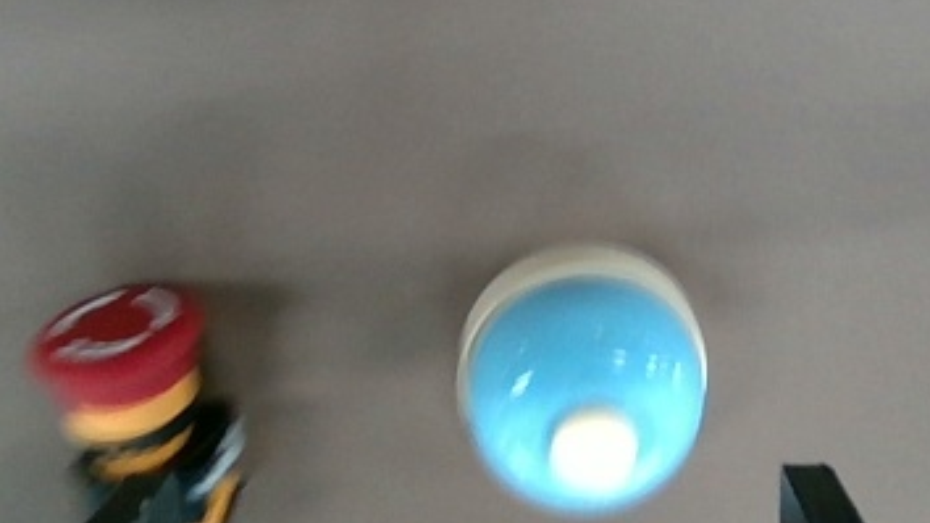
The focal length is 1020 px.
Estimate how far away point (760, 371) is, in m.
0.271
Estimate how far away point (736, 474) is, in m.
0.280
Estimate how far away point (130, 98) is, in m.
0.247
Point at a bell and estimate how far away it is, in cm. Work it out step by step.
Position in the image: (584, 377)
Edges: (583, 245), (583, 513)
Apparent span = 513 - 245 = 268 px
Real span ≈ 6.4 cm
Depth = focal length · real span / apparent span = 1020 · 6.4 / 268 = 24.4 cm
